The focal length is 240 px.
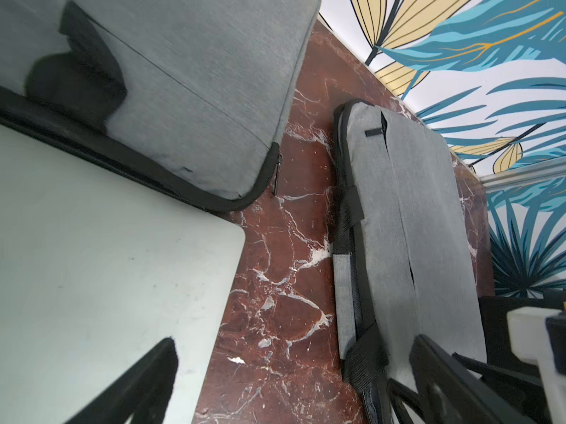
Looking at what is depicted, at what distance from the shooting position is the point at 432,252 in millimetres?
337

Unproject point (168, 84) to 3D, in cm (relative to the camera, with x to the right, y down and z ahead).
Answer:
(-8.4, -8.8, 17.9)

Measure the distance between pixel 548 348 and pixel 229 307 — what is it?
0.721ft

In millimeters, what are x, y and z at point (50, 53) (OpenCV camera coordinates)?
(-131, -84, 140)

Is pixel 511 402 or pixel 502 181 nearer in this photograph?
pixel 511 402

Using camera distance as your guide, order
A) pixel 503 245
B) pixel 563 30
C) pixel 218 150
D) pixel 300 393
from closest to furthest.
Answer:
pixel 218 150 < pixel 300 393 < pixel 563 30 < pixel 503 245

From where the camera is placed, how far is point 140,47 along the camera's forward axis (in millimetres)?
173

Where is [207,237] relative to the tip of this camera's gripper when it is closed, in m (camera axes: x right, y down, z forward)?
(-0.064, -0.031, 0.097)

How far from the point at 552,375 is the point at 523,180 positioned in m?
0.686

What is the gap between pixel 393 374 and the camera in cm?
25.1

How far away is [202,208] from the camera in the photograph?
19.2 centimetres

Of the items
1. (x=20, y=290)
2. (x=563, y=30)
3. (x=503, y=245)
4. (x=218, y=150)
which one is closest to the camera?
(x=20, y=290)

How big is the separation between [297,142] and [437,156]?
27.6cm

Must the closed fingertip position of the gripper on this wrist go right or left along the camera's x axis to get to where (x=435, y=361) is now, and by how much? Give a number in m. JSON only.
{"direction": "right", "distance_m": 0.046}

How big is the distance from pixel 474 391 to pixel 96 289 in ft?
0.620

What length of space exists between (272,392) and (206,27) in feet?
0.998

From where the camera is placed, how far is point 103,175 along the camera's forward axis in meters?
0.162

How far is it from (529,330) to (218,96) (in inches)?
10.76

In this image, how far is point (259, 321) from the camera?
219 mm

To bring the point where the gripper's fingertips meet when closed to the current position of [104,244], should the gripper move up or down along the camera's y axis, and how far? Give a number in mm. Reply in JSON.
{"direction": "up", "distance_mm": 31}

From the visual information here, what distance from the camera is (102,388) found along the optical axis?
147 millimetres

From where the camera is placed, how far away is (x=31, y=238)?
0.140 meters

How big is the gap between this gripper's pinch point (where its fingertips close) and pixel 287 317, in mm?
148

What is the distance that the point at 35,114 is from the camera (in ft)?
0.450

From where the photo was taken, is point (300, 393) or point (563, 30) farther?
point (563, 30)

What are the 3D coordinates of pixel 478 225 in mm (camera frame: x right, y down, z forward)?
(474, 32, 554)

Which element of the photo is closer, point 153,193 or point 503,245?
point 153,193
